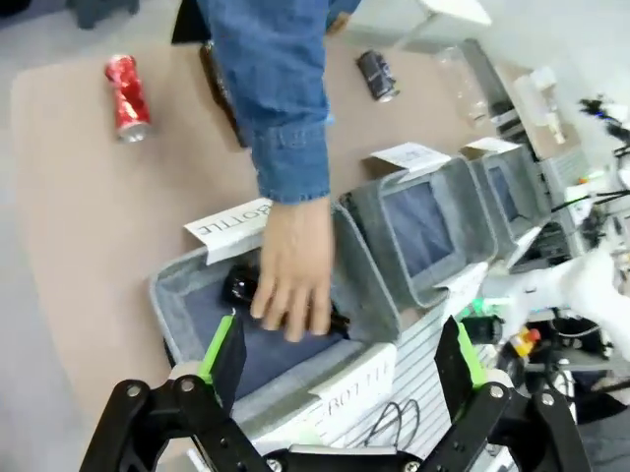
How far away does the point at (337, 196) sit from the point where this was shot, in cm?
61.6 centimetres

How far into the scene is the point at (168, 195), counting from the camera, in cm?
47.0 centimetres

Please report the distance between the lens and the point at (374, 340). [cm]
52.4 centimetres

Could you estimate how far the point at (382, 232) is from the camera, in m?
0.544 metres

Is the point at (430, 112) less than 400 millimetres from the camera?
no

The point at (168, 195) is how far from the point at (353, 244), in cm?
27.1 centimetres

